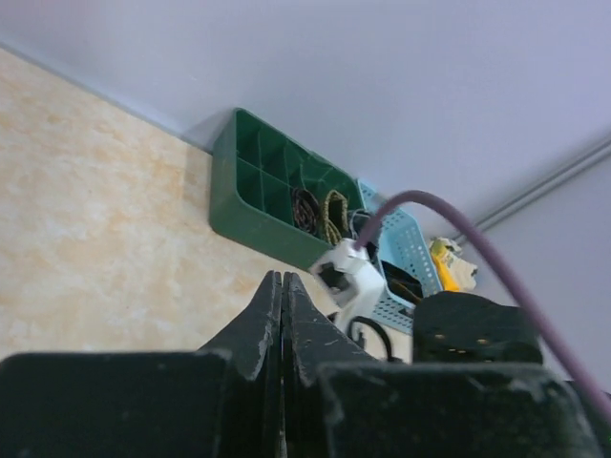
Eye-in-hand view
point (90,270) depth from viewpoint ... 17.4 inches
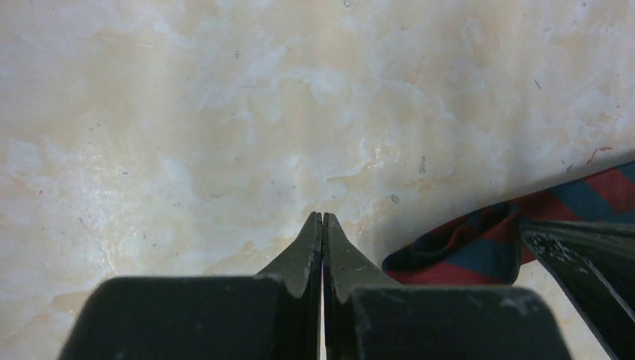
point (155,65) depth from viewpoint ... 6.0 inches
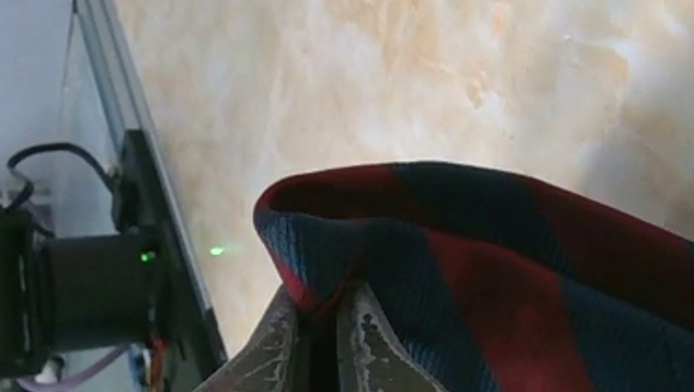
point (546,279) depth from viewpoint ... 5.7 inches
